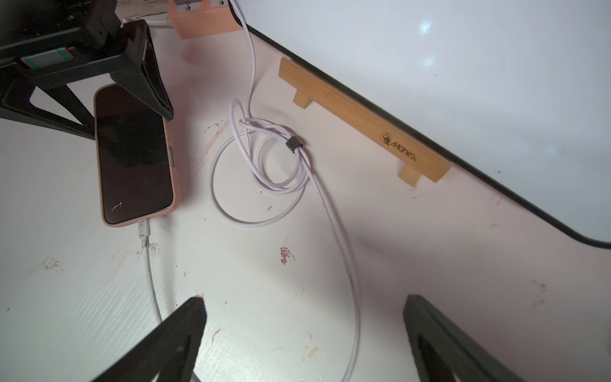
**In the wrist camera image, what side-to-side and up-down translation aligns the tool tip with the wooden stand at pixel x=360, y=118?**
0.054 m to the right, 0.052 m up

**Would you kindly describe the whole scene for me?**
A pale, marked tabletop is seen from above, with a phone held by a black gripper-like device on the left and a cable running from its lower end. A loosely coiled pale cable lies in the middle, leading up towards a pinkish block at the top. On the right, a wooden bar with a small logo sits beside a large white panel with a dark edge, and two dark finger tips show at the bottom of the photo.

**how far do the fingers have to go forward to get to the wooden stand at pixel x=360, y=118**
Around 0.147 m

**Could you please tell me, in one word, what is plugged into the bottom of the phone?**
Cable

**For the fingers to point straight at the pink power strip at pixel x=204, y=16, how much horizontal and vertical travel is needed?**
0.148 m to the left, 0.159 m up

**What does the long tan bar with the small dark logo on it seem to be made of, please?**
Light-coloured wood

